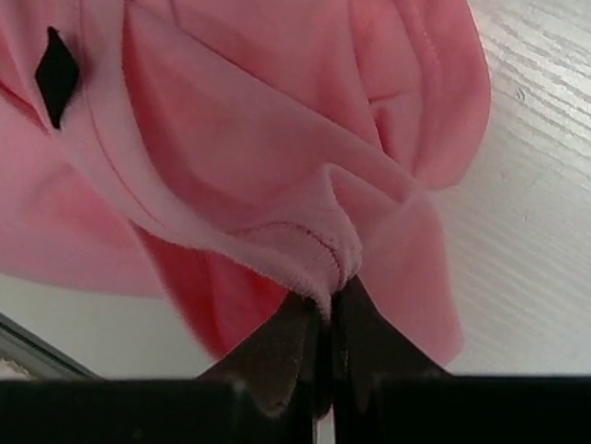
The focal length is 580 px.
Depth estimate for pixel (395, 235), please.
Maybe 7.0 in.
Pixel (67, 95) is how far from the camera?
The depth is 6.4 in.
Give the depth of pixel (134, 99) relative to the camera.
The camera is 6.5 in from pixel (134, 99).
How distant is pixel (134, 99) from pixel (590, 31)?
I get 5.5 in.
